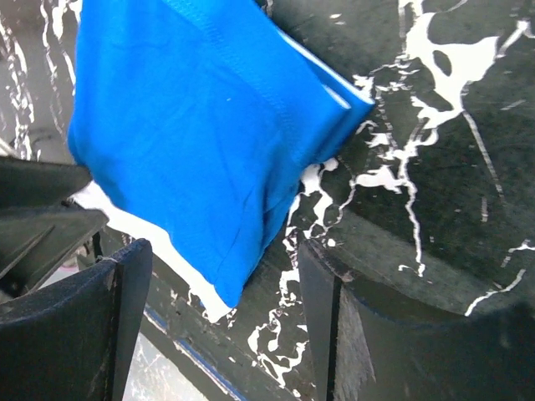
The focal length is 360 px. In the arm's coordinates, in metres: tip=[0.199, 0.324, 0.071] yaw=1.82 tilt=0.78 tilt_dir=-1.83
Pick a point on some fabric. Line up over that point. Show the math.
Fabric: at (206, 119)
Where the gripper would land: (295, 198)
Offset right in the picture ≈ -0.054 m
Offset up in the picture ≈ 0.032 m
Picture right, in the arm's axes = (cos(yaw), sin(yaw)) = (cos(1.82), sin(1.82)) = (-0.247, 0.969)
Picture up, in the arm's axes = (-sin(yaw), cos(yaw)) = (-0.969, -0.247)
Move = offset right · picture right + offset up · picture up = -0.054 · (-0.247, 0.969) + 0.032 · (-0.969, -0.247) = (-0.018, -0.060) m
Goal = tip + move = (0.199, 0.324) + (-0.018, -0.060) = (0.181, 0.264) m
Distance to move = √((-0.018)² + (-0.060)²) = 0.063 m
Lined up before the move (within 0.02 m)? 0.063 ≥ 0.02, so no
